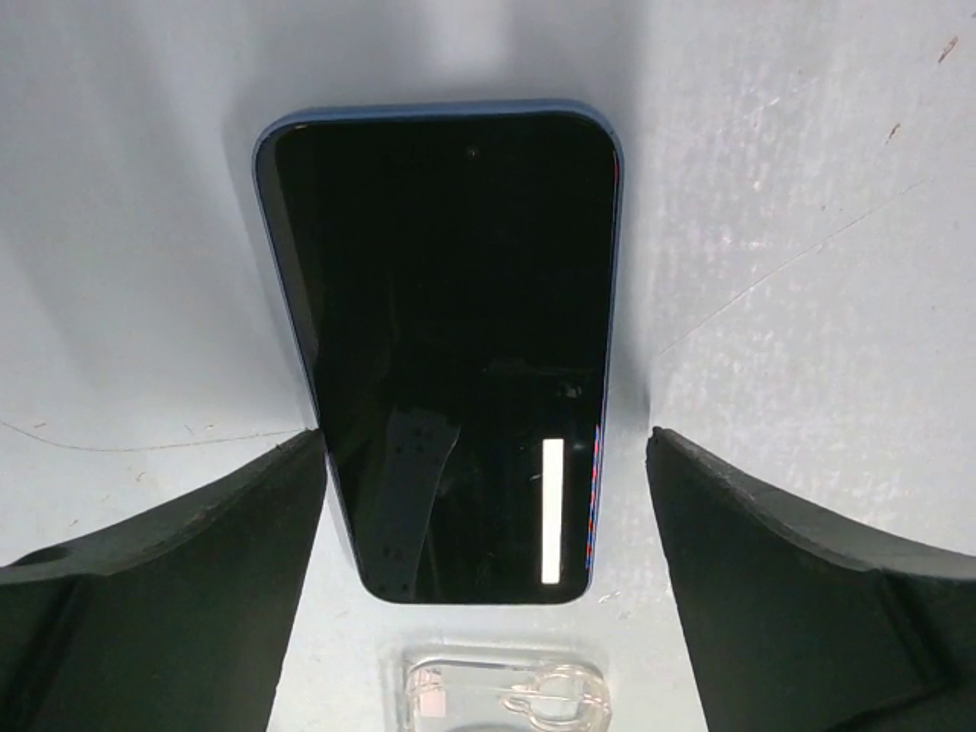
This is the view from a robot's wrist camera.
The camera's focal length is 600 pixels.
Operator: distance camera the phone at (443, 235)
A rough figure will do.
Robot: ~12 centimetres
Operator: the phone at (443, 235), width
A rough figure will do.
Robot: ~7 centimetres
